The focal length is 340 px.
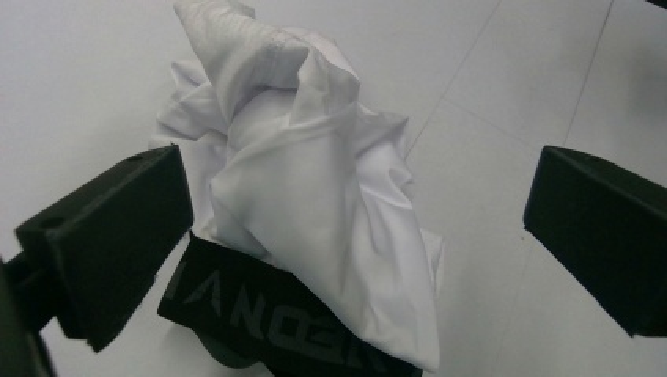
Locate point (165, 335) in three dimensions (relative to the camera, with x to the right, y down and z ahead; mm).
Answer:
(-77, 68, 156)

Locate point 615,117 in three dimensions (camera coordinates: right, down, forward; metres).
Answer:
(0.220, -0.055, 0.262)

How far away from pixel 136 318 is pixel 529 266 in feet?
0.686

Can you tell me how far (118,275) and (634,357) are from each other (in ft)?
0.796

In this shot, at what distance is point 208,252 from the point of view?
146 mm

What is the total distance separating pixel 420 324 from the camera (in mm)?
132

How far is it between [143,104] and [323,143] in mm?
161

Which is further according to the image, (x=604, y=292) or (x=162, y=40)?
(x=162, y=40)

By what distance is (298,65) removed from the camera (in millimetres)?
106

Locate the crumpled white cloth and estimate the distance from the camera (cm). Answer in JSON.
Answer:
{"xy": [305, 179], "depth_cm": 10.5}

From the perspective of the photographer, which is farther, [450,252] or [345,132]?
[450,252]

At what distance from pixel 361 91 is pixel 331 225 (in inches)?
6.01

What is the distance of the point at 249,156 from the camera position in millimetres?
113

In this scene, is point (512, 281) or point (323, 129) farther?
point (512, 281)

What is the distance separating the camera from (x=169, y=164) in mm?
81

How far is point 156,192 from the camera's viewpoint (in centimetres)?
7.5

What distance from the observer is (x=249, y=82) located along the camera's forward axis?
0.378ft

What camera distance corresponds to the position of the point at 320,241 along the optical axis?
109mm
